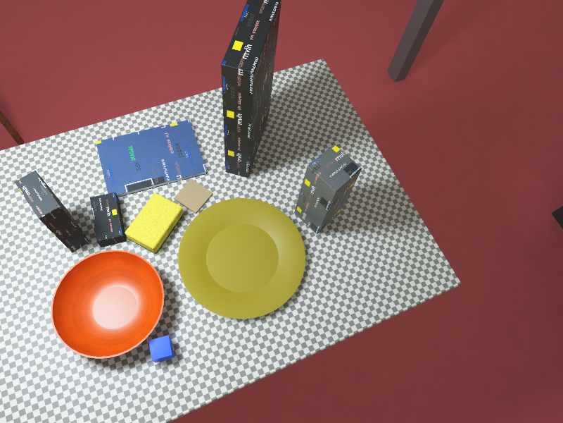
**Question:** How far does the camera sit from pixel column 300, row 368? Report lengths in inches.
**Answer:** 64.1 in.

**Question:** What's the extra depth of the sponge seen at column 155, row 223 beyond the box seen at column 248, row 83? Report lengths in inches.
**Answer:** 6.8 in.

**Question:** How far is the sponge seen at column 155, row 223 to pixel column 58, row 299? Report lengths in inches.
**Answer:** 8.6 in.

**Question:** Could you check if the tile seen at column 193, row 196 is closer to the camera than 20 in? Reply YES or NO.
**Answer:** NO.

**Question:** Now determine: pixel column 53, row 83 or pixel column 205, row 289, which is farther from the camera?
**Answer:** Pixel column 53, row 83.

